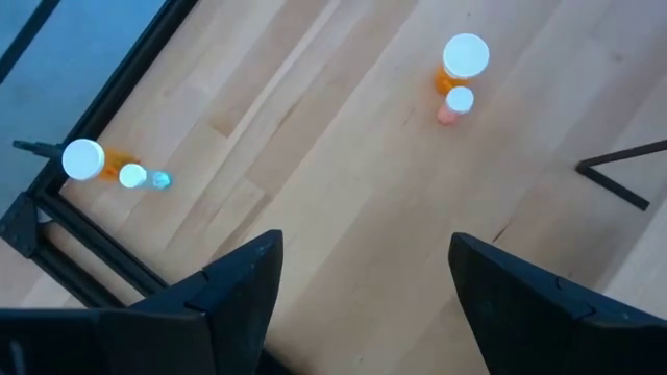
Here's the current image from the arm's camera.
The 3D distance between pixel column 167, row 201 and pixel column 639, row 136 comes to 22 inches.
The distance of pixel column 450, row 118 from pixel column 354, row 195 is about 6 inches.
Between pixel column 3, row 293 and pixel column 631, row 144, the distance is 31 inches.
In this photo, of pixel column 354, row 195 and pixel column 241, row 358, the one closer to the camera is pixel column 241, row 358.
